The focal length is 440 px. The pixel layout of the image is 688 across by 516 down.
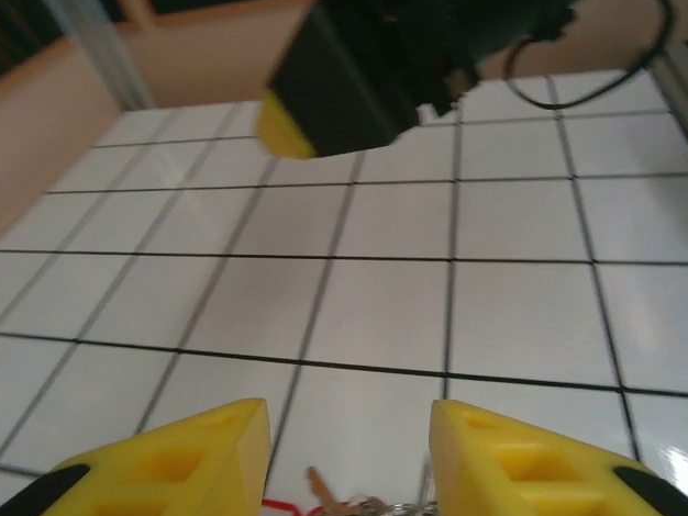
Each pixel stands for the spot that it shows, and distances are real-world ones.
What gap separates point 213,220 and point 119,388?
0.18 meters

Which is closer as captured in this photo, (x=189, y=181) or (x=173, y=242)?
(x=173, y=242)

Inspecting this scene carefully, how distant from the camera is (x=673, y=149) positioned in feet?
1.25

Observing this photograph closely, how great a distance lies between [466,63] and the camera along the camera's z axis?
157 mm

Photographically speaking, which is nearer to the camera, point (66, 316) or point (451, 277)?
point (451, 277)

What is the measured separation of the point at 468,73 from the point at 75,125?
64.6 centimetres

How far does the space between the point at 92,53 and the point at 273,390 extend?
0.62 metres

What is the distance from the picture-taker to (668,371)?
25.3cm

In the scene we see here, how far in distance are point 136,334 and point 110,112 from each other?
48.5 cm

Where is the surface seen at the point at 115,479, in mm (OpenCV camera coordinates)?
(-33, 32, 62)

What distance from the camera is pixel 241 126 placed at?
566mm

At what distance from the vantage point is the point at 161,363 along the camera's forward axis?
1.075 ft

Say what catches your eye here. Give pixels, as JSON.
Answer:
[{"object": "keys", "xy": [373, 508]}]

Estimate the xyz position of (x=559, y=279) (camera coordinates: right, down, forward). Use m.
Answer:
(0.155, 0.015, 0.311)

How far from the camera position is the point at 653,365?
0.843ft

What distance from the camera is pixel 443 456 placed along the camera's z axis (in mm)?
82

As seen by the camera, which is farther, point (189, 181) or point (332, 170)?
point (189, 181)

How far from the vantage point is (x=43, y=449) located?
0.30m
